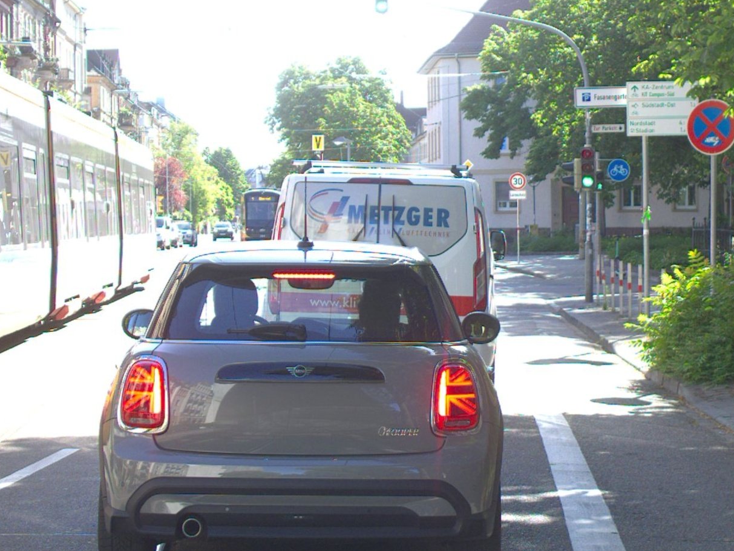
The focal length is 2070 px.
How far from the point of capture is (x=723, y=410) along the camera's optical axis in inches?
730

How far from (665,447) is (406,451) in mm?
6953

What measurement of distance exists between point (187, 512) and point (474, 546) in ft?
3.81

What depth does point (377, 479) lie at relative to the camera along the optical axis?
27.1ft

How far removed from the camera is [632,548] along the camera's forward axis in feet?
33.0

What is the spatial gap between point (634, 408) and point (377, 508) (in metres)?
10.2

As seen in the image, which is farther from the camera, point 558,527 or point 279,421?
point 558,527

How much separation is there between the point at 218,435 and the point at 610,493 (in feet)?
14.5

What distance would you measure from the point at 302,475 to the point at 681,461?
6410 millimetres

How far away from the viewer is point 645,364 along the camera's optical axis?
82.0 ft

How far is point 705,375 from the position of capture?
66.0 ft

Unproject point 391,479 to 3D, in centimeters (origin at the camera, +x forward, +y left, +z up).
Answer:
(826, -10, -81)

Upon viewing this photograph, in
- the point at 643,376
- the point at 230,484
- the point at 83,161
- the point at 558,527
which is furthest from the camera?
the point at 83,161

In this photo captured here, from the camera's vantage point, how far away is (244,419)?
8.03m

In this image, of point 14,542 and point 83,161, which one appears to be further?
point 83,161

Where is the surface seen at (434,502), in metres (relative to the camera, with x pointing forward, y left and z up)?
(8.30, -0.27, -0.90)

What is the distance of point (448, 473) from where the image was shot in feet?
27.2

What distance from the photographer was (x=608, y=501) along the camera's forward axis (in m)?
11.9

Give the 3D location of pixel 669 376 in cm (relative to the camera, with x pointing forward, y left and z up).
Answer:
(2223, -325, -108)

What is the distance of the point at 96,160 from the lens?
3131 centimetres

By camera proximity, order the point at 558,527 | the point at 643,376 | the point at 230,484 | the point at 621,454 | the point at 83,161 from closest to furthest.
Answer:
the point at 230,484 → the point at 558,527 → the point at 621,454 → the point at 643,376 → the point at 83,161

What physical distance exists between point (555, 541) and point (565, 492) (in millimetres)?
1956

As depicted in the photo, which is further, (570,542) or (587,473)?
(587,473)
